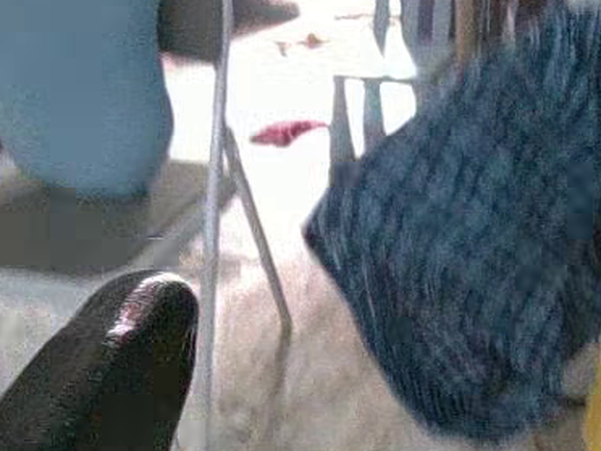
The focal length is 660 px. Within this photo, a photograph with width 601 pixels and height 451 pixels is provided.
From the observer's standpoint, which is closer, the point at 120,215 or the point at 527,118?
the point at 527,118

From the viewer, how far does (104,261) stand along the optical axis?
0.838 m

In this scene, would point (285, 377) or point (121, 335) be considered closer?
point (121, 335)

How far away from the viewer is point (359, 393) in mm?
1121

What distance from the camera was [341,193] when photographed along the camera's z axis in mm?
385

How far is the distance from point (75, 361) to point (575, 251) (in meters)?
0.421

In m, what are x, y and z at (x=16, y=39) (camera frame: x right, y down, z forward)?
(-0.383, -0.251, 0.952)

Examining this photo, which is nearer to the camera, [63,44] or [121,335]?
[121,335]

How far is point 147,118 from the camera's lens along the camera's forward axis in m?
0.930

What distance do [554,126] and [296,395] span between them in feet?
2.722

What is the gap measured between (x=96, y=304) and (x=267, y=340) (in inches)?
46.74

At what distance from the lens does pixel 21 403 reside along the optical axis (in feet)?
0.223

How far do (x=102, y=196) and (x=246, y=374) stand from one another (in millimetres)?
422

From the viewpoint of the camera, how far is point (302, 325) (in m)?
1.278

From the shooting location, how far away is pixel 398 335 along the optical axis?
421 millimetres

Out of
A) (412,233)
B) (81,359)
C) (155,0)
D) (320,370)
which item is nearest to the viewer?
(81,359)

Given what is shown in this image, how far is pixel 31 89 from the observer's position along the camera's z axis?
0.955m

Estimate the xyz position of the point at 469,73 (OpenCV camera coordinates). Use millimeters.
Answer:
(104, -94, 404)

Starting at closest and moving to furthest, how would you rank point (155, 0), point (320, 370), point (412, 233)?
point (412, 233)
point (155, 0)
point (320, 370)

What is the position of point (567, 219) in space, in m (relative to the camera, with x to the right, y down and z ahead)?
(0.179, -0.005, 0.428)

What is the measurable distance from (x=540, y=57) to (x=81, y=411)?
1.270 feet

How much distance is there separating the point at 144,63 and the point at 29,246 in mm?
282

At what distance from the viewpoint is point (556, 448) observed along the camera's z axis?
38.53 inches
